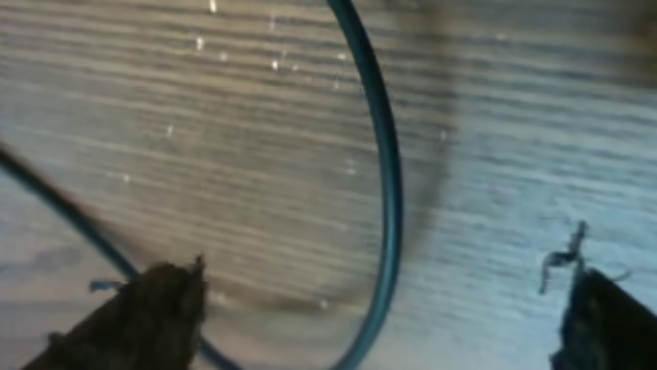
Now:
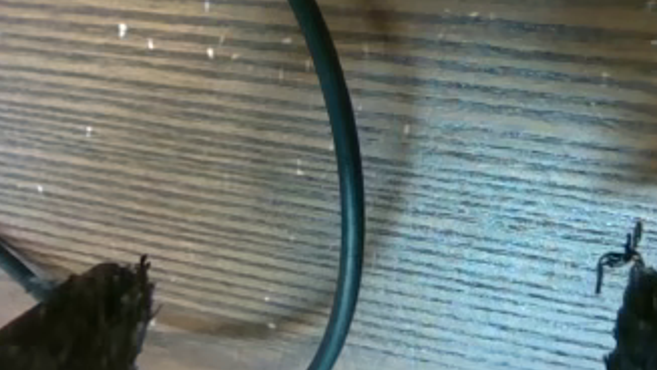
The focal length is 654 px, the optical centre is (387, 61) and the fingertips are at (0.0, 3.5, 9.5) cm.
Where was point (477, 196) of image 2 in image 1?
[505, 196]
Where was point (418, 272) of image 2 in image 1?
[454, 261]
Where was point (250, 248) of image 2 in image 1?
[306, 236]
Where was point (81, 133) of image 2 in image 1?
[163, 132]
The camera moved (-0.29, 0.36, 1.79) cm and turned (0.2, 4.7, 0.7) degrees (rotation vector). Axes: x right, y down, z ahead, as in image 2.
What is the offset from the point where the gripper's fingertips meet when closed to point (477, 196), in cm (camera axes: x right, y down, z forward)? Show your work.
In image 1: (505, 196)
Lens distortion: small
Corrected for the turn = (505, 196) rotated by (-0.2, -4.7, -0.7) degrees = (452, 196)
Disparity in x = 452 - 477 = -25 px
Pixels from centre = 452 - 387 = 65 px
Depth = (focal length · move right - pixels from centre · move ahead) / disparity = (654 · (-0.29) - 65 · 1.79) / (-25) = (-189.66 - 116.35) / (-25) = -306.01 / (-25) = 12.2 cm
Right of the camera = (x - centre x) · depth / focal length = (477 - 387) · 12.2 / 654 = 1.7 cm
Down from the camera = (y - centre y) · depth / focal length = (196 - 61) · 12.2 / 654 = 2.5 cm
Offset = (right, down, depth) - fingertips = (1.7, 2.5, 12.2) - (0.0, 3.5, 9.5) = (1.7, -1.0, 2.7) cm
Between the fingers? no
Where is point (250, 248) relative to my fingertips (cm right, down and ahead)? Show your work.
In image 1: (306, 236)
Lens distortion: small
Corrected for the turn = (306, 236) rotated by (-0.2, -4.7, -0.7) degrees = (253, 242)
Disparity in y = 242 - 248 = -6 px, too small to triangulate
Depth by eye ≈ 14.1 cm
Right of the camera = (x - centre x) · depth / focal length = (250 - 387) · 14.1 / 654 = -3.0 cm
Down from the camera = (y - centre y) · depth / focal length = (248 - 61) · 14.1 / 654 = 4.0 cm
Offset = (right, down, depth) - fingertips = (-3.0, 4.0, 14.1) - (0.0, 3.5, 9.5) = (-3.0, 0.5, 4.6) cm
Between the fingers? no
